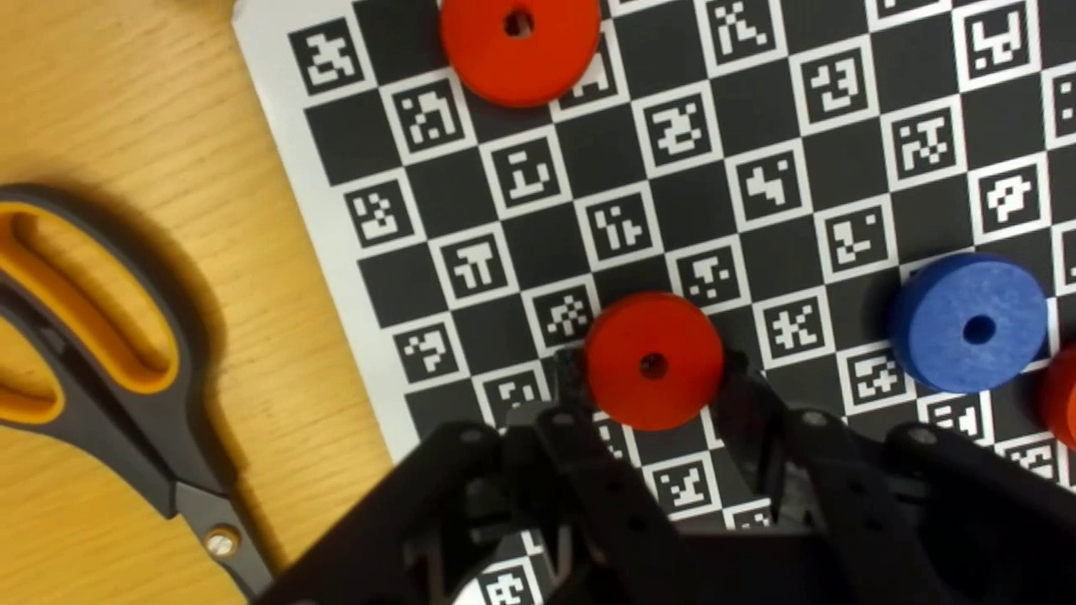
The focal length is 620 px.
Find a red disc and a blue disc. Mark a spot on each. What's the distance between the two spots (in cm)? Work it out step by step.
Red disc: pixel (656, 351), depth: about 15.8 cm
Blue disc: pixel (969, 305), depth: about 15.8 cm
Offset across the image: about 8.1 cm
Depth offset = 15.8 - 15.8 = 0.0 cm
Straight-line distance = sqrt(offset across the image^2 + depth offset^2) = sqrt(8.1^2 + 0.0^2) = 8.1 cm
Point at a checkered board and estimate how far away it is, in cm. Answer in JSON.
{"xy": [790, 145], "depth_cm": 15.8}
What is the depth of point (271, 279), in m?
0.179
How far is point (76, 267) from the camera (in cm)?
17.7
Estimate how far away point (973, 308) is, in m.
0.158
